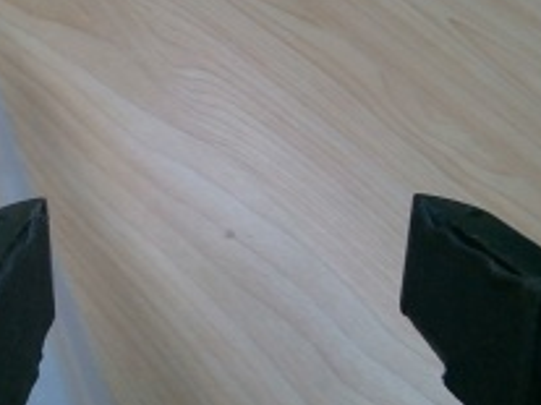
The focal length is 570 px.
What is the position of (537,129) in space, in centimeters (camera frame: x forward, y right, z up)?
(29.0, 12.4, 3.5)

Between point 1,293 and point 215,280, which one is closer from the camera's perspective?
point 1,293

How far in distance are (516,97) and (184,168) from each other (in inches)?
6.68

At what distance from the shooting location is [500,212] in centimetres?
26.1

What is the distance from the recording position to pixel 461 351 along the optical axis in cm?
8.8

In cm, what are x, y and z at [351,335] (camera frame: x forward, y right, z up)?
(22.1, 2.9, -5.0)

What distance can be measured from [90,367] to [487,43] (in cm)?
25.8

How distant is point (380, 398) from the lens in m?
0.21

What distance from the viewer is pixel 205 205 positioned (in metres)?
0.24

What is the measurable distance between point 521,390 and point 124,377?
0.498 ft

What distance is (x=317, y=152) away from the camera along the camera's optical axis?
10.37 inches

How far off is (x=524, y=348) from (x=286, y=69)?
0.754 feet

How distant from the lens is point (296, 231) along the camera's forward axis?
0.24 meters

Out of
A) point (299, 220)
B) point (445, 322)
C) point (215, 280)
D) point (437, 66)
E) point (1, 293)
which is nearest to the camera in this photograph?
point (1, 293)

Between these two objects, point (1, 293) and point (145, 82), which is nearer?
point (1, 293)

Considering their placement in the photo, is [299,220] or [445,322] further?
[299,220]

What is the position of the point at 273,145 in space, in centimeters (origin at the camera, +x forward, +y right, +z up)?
(26.2, 0.0, 2.6)

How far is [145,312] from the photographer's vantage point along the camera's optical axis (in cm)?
21.1

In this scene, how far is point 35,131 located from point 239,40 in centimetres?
11.4

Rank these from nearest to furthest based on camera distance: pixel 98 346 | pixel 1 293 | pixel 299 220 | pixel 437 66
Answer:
1. pixel 1 293
2. pixel 98 346
3. pixel 299 220
4. pixel 437 66

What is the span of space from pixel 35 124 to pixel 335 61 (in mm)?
152

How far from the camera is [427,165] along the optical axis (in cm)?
26.9

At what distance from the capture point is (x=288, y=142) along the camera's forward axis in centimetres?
26.4
